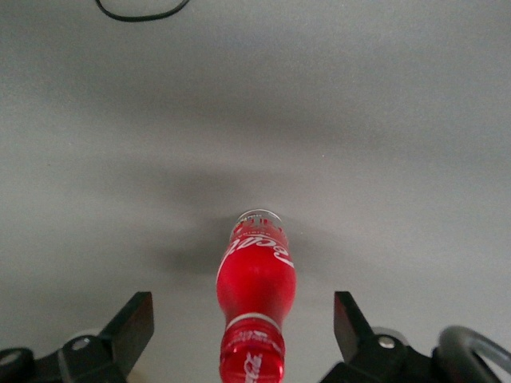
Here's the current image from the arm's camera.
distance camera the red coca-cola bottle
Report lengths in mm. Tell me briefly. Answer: Estimated at 160 mm.
